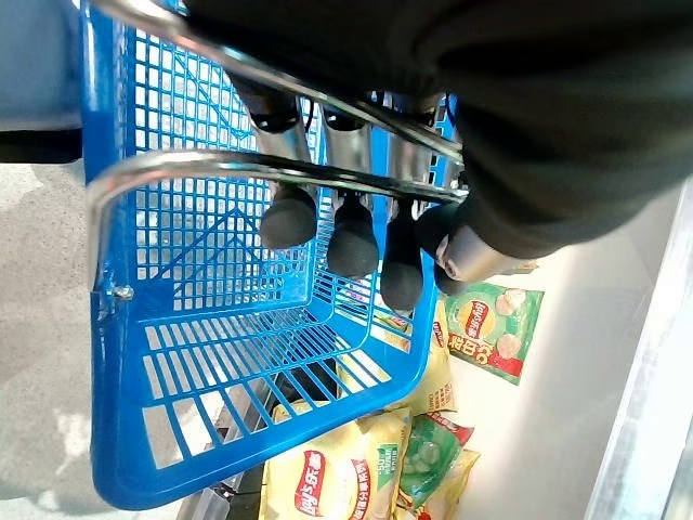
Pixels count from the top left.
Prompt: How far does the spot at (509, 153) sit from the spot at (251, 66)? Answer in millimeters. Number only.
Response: 56

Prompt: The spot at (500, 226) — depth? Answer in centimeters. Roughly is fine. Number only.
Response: 8

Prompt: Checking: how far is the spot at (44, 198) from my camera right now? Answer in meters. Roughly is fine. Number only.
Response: 0.65

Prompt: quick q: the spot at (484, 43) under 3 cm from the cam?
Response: no

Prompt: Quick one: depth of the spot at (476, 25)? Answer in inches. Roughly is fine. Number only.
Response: 2

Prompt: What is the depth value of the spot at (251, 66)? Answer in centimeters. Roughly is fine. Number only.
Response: 7

